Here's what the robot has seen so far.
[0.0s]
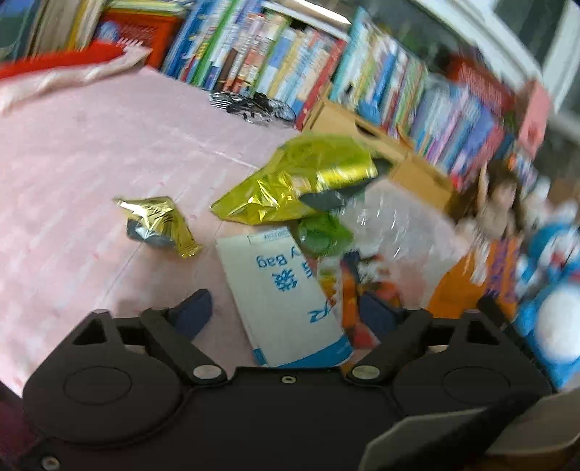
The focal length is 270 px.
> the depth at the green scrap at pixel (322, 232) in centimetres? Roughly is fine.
Around 23 centimetres.
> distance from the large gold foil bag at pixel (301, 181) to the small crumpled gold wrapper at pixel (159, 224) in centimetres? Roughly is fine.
Around 11 centimetres.
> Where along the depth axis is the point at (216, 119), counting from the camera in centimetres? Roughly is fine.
Around 40 centimetres.
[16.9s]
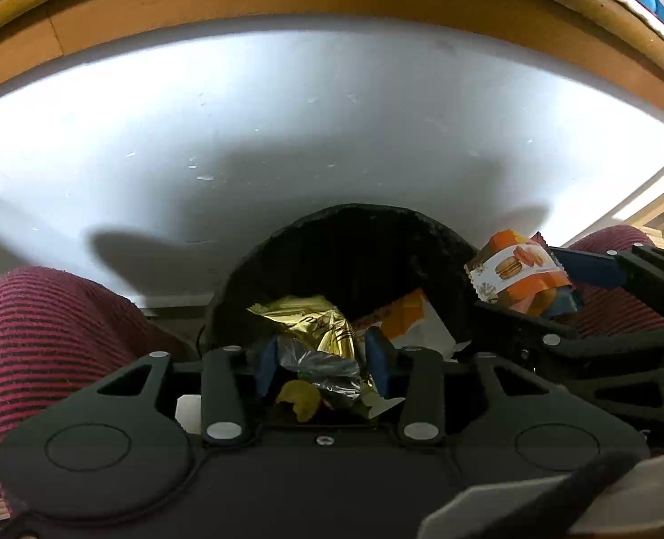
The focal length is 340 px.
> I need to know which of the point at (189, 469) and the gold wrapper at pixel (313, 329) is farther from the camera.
The gold wrapper at pixel (313, 329).
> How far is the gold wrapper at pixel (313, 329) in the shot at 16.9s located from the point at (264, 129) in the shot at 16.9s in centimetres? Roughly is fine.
Around 16 centimetres.
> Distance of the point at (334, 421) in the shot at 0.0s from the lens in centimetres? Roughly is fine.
Around 4 centimetres.
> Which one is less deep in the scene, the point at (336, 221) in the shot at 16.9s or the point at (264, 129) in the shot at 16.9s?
The point at (264, 129) in the shot at 16.9s.
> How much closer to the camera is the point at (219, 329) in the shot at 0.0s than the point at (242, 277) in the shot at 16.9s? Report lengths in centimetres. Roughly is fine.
13 centimetres.
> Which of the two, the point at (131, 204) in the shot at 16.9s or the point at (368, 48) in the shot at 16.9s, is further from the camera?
The point at (131, 204) in the shot at 16.9s.
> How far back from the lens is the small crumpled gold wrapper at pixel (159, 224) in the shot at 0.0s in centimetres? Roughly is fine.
Around 16 centimetres.
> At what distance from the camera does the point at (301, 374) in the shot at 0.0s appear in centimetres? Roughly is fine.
Around 6 centimetres.
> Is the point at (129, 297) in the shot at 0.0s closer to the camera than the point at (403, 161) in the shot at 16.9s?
Yes.
